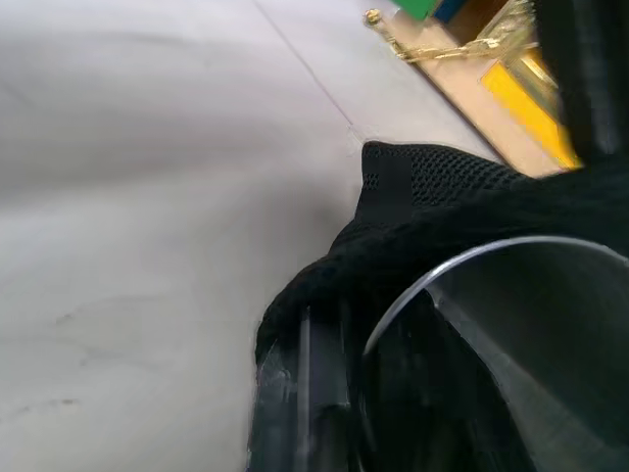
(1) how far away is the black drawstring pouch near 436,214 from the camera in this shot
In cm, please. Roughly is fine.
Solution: Roughly 6 cm
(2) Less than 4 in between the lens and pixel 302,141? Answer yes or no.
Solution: No
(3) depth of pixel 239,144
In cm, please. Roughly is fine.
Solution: Roughly 17 cm
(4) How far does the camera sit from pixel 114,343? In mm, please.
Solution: Roughly 103 mm
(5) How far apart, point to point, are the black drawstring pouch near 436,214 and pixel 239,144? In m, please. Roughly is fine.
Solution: Roughly 0.13 m
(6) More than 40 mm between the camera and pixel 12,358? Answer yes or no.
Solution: Yes
